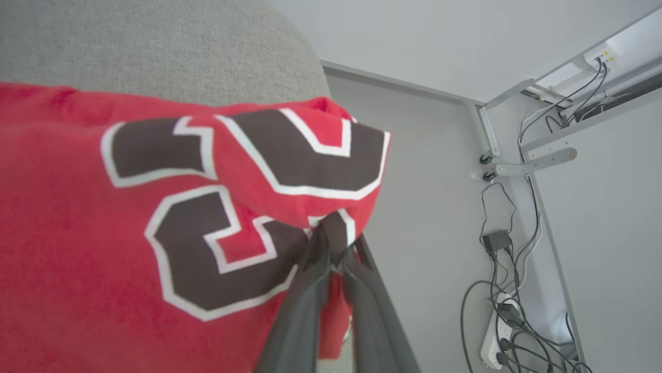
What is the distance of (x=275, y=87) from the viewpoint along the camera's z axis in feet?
0.830

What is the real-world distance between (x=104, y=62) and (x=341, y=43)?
0.550m

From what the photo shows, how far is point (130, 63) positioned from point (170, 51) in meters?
0.035

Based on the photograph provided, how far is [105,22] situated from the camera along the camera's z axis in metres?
0.192

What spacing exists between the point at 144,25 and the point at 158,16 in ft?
0.060

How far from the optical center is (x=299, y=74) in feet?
0.908

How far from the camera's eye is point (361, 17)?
1.861 feet

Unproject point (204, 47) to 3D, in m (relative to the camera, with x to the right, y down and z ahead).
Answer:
(-0.113, -0.125, 0.230)

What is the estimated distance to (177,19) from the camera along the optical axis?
0.746 feet

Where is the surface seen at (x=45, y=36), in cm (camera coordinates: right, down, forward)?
(-19.8, -10.4, 16.6)

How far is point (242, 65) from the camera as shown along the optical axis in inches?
9.56

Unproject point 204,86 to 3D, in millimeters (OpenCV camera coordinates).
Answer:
(-104, -83, 213)

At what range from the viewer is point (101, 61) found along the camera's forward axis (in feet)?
0.585

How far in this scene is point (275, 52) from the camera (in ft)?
0.894

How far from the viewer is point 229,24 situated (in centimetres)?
25.6

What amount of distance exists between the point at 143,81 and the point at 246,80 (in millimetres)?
82
